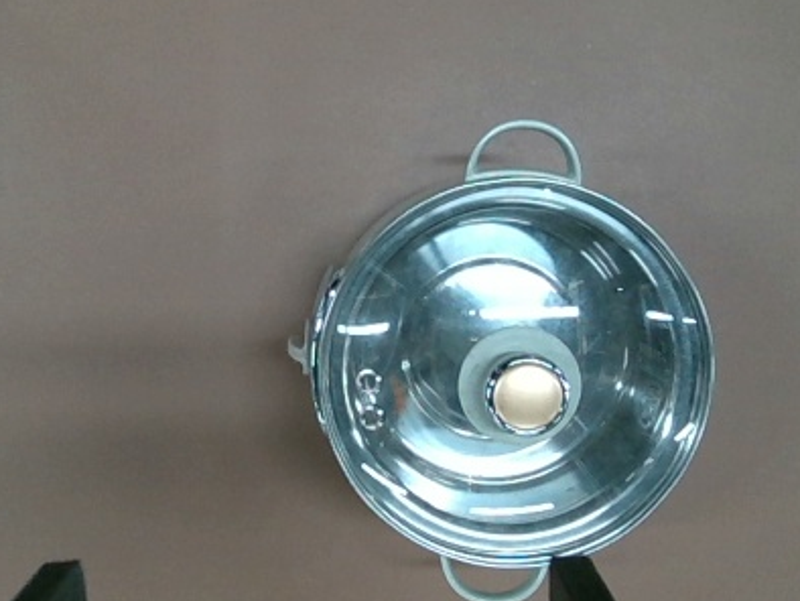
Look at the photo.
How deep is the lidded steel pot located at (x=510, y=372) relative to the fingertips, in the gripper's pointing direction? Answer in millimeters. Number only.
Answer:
265
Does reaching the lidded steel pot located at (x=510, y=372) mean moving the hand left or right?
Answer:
right
